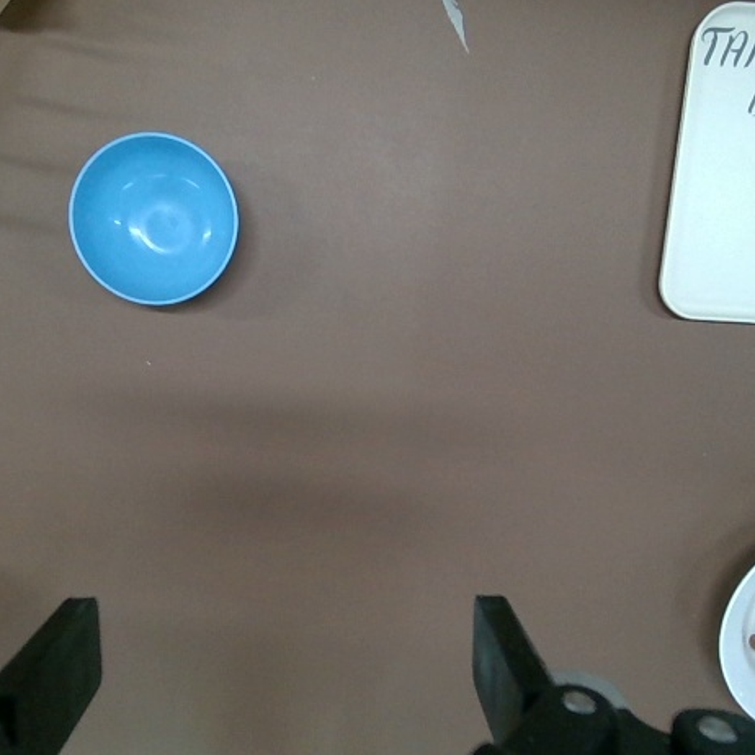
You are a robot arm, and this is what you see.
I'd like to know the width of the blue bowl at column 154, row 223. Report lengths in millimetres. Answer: 134 mm.
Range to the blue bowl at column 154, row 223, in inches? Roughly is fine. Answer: 21 in.
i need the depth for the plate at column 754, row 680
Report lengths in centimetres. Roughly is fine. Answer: 61 cm.
